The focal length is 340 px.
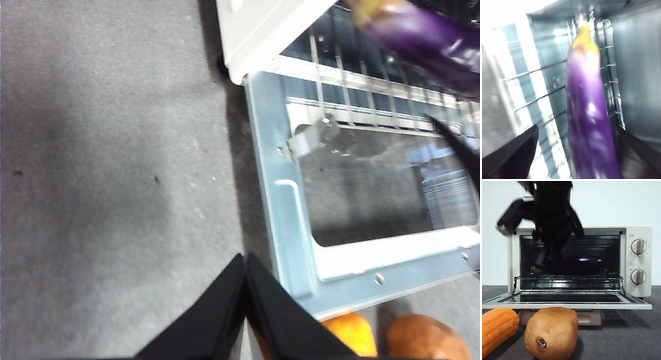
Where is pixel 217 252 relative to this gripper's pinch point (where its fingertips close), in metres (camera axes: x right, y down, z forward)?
(-0.020, 0.020, 0.109)

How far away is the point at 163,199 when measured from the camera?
222 mm

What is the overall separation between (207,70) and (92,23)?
84 mm

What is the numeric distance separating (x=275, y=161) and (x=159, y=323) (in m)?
0.120

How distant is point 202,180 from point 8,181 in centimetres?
11.2

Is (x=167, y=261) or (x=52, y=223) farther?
(x=167, y=261)

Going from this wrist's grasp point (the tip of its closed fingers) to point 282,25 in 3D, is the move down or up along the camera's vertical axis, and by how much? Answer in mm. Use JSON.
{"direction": "up", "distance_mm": 115}

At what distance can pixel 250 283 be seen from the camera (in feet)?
0.321

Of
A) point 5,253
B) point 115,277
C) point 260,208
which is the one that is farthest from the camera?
point 260,208

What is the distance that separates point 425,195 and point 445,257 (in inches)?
4.12

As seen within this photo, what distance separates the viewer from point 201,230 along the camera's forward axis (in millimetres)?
230

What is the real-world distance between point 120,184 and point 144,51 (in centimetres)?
10.0

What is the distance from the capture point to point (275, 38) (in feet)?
0.655

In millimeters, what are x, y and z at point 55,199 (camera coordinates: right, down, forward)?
(-106, 11, 191)

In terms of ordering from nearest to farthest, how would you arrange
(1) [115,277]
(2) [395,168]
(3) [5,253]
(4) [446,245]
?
(3) [5,253] → (1) [115,277] → (4) [446,245] → (2) [395,168]

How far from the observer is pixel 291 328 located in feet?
0.240

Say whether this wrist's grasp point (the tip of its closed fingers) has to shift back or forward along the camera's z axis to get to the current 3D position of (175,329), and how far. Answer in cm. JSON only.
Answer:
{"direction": "back", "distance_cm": 4.6}

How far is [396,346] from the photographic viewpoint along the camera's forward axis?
0.895 ft

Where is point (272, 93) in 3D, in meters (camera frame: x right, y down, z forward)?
(0.018, -0.061, 0.238)

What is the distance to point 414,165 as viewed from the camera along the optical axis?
37.9 centimetres

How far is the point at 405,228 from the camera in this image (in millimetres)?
343

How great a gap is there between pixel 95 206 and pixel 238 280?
132 millimetres

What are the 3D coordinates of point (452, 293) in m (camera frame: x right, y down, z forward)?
(0.218, 0.119, 0.361)

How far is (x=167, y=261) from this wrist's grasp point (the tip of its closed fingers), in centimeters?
10.5

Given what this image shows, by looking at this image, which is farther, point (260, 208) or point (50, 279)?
point (260, 208)

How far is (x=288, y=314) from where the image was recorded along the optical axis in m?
0.079
